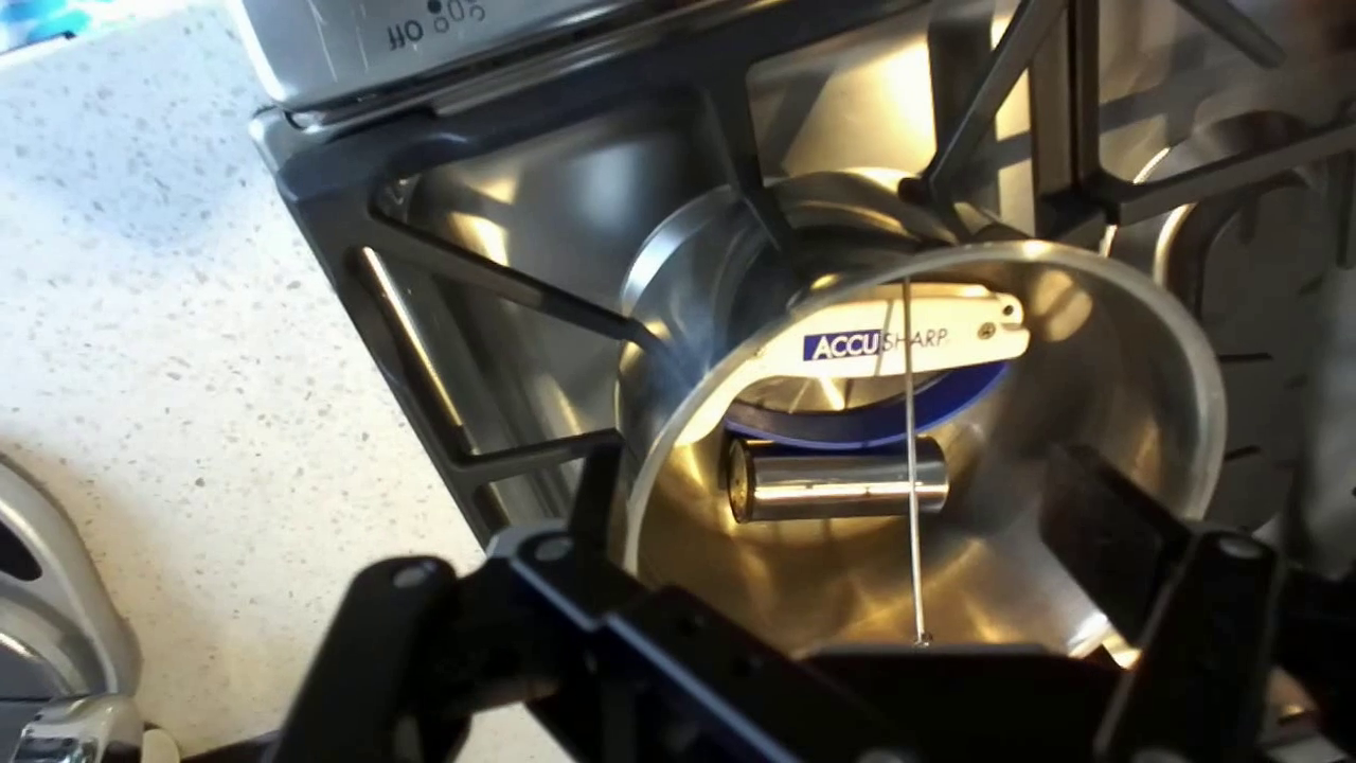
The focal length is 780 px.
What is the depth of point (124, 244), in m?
0.28
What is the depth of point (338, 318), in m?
0.31
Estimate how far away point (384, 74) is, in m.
0.24
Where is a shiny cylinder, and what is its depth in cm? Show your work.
Location: (788, 483)
Edge pixels: (727, 480), (947, 479)
Size in pixels = sqrt((947 - 727)^2 + (480 - 479)^2) = 220 px
Real size: about 8.5 cm
Depth = focal length * real size / size in pixels = 780 * 8.5 / 220 = 30.1 cm
